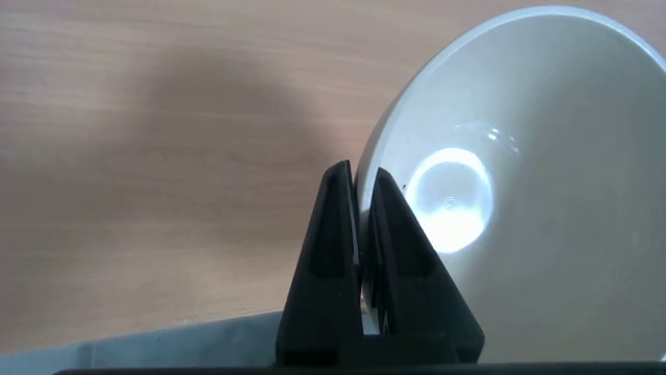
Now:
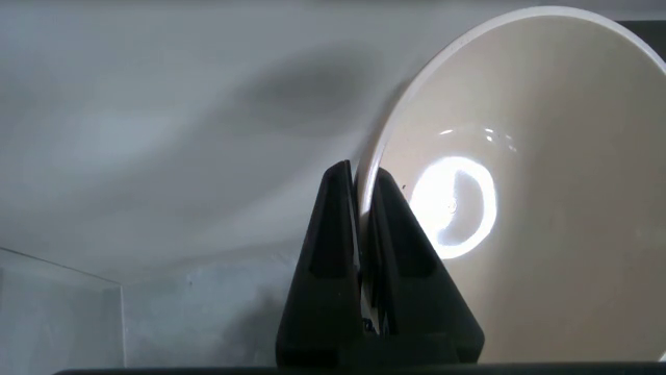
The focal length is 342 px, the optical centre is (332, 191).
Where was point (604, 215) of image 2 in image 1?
out of view
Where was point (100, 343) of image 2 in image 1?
out of view
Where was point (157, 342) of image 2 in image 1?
out of view
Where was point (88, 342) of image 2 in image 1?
out of view
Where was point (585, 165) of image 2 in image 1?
out of view
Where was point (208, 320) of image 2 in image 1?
out of view
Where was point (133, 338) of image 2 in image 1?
out of view
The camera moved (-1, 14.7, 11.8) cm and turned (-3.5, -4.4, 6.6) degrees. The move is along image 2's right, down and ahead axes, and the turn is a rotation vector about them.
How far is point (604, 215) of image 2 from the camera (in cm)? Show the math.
Match in image 1: out of view, so can't triangulate
Depth ≈ 15.7 cm
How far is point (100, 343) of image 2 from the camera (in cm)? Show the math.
Match in image 1: out of view, so can't triangulate
Depth ≈ 58.4 cm
